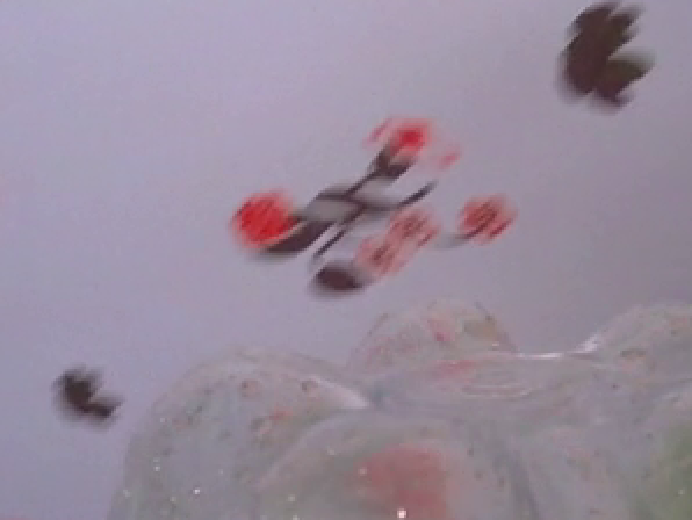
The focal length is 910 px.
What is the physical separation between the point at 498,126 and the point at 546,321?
0.346 ft

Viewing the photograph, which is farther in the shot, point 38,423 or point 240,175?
point 38,423

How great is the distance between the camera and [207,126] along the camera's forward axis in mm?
383

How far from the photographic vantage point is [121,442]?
53.0cm

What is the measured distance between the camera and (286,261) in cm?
42.1

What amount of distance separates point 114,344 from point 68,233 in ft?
0.230

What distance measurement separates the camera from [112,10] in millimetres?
359

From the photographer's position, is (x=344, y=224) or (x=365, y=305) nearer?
(x=344, y=224)

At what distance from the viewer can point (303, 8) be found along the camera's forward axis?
341 millimetres

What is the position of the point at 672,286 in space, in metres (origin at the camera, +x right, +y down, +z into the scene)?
(0.145, 0.012, 0.386)

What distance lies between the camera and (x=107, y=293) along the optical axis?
0.456 meters

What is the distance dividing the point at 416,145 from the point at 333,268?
7.9 centimetres

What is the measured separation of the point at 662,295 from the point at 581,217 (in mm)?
57

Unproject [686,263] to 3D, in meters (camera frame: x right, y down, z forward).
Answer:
(0.148, 0.001, 0.377)

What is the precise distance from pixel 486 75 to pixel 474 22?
2.1 cm

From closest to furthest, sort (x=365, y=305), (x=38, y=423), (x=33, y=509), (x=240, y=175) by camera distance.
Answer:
(x=240, y=175)
(x=365, y=305)
(x=38, y=423)
(x=33, y=509)

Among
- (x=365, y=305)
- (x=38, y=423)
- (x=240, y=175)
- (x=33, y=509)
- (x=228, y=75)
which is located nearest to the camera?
(x=228, y=75)

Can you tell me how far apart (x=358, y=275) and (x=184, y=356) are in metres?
0.112

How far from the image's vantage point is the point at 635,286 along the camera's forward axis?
0.390 metres

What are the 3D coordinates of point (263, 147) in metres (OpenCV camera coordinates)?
(-0.032, -0.046, 0.384)

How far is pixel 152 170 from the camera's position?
40.3 centimetres

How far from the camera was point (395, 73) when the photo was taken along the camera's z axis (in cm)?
35.0
